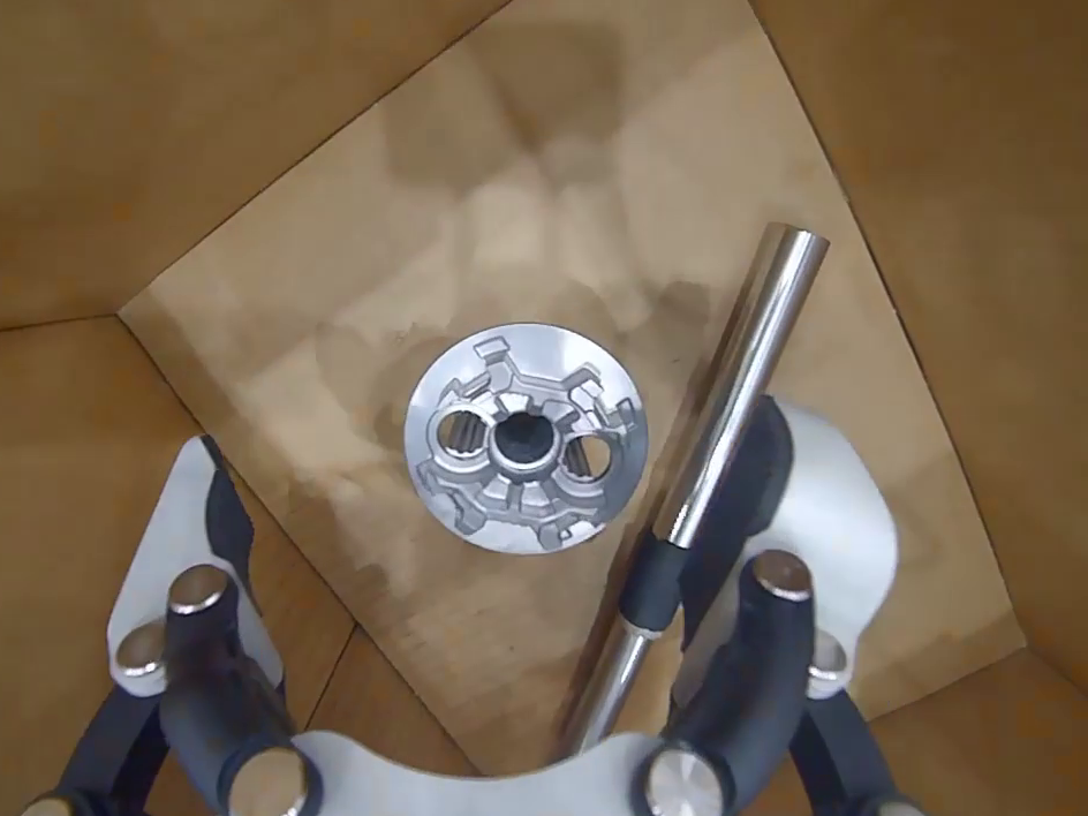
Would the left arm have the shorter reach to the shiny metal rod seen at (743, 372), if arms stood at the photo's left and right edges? no
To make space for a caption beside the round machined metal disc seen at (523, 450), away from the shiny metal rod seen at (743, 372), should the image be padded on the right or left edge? left
